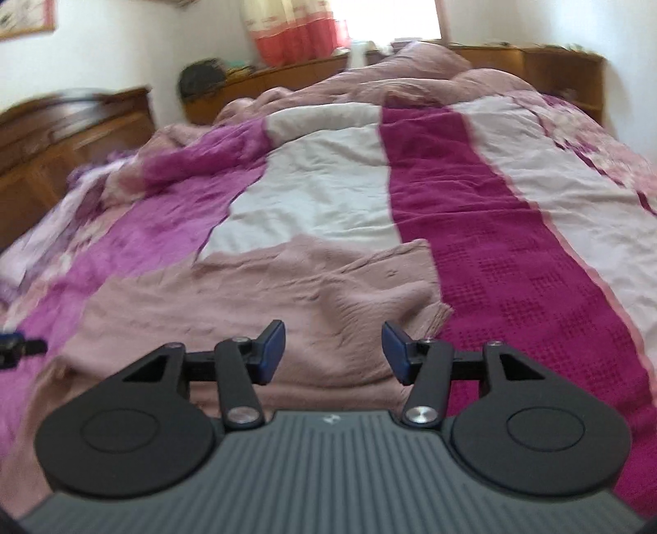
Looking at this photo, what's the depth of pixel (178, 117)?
86.6 inches
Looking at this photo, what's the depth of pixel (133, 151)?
56.7 inches
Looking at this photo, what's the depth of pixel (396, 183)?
19.2 inches
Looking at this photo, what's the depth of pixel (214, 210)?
22.2 inches
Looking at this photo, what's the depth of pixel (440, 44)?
80.7 inches
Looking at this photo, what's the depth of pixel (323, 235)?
15.3 inches
